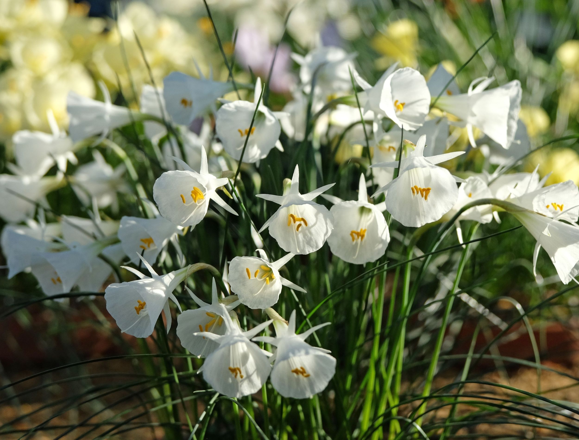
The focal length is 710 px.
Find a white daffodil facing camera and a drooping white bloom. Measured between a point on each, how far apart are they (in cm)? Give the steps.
White daffodil facing camera: at (235, 359), depth ≈ 27.0 cm
Drooping white bloom: at (421, 188), depth ≈ 28.1 cm
Offset in the image plane ≈ 9.7 cm
Depth offset = 28.1 − 27.0 = 1.1 cm
Total distance = √(offset in the image plane² + depth offset²) = √(9.7² + 1.1²) = 9.8 cm
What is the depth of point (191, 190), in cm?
28.7
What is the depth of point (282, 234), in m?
0.28
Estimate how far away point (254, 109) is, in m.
0.30
